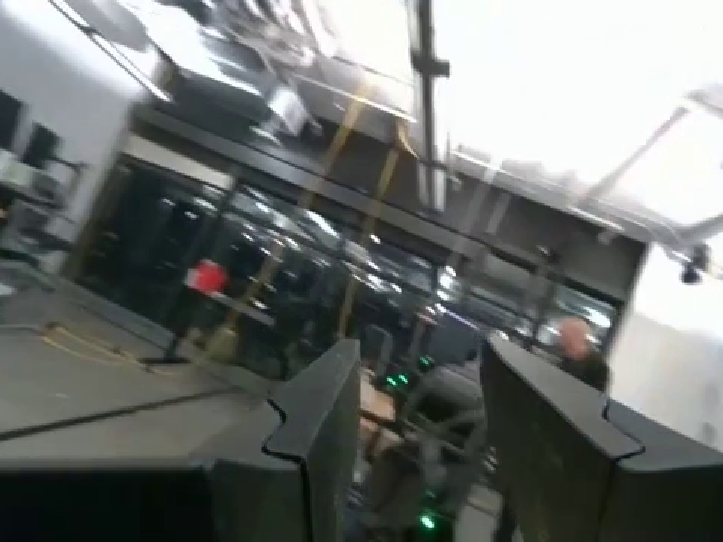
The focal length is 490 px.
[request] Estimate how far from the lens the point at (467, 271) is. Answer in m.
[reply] 4.68
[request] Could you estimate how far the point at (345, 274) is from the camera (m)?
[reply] 4.75
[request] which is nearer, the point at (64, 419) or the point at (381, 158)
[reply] point at (64, 419)
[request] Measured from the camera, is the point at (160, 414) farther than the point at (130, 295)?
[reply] No
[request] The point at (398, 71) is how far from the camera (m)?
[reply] 3.89
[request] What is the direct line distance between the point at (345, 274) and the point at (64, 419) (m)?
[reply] 2.63
